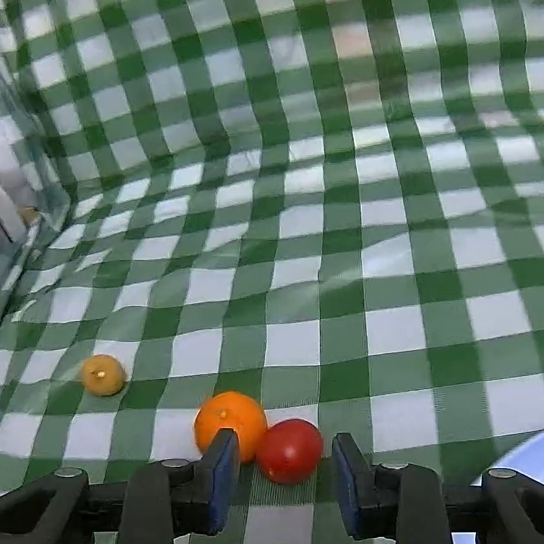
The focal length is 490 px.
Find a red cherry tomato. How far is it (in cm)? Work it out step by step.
Pixel: (291, 445)
Opposite edges: (274, 481), (304, 420)
Size in the image = sqrt((304 - 274)^2 + (481 - 420)^2) = 68 px
True size: about 3.3 cm
Depth = focal length * true size / size in the image = 490 * 3.3 / 68 = 23.8 cm
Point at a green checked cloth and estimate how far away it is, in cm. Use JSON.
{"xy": [443, 179], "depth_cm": 35.1}
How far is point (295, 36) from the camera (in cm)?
38.8
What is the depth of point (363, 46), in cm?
38.7
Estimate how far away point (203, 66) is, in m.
0.41
